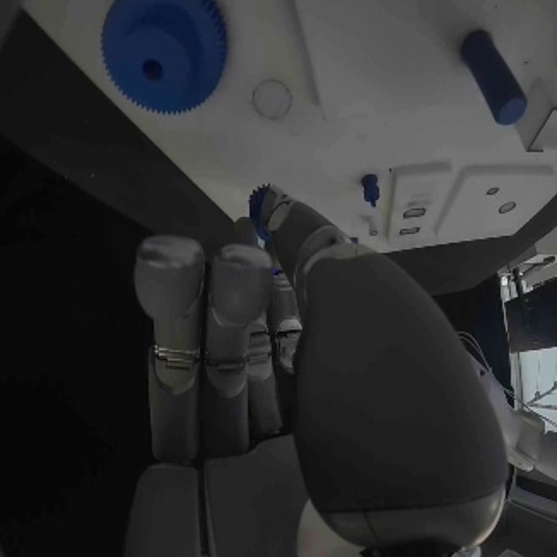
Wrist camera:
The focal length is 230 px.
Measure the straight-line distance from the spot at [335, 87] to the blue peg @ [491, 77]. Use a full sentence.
The 3D distance between the spot at [335, 87] and the blue peg @ [491, 77] comes to 0.073m.
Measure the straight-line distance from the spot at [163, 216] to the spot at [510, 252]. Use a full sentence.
The 3D distance between the spot at [163, 216] and the spot at [510, 252] comes to 0.577m.
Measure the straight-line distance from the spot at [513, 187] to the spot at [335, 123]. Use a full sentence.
The 3D distance between the spot at [513, 187] and the spot at [335, 123] comes to 0.191m.
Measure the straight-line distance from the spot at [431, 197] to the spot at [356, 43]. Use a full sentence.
The 3D distance between the spot at [431, 197] and the spot at [356, 43] comes to 0.153m.
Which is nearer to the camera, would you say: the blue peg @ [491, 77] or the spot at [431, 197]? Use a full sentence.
Weighing the blue peg @ [491, 77] against the spot at [431, 197] for camera distance, the nearer is the blue peg @ [491, 77].
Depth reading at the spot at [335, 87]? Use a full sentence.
The depth at the spot at [335, 87] is 0.100m.
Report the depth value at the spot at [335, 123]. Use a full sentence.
The distance between the lens and the spot at [335, 123] is 0.134m.
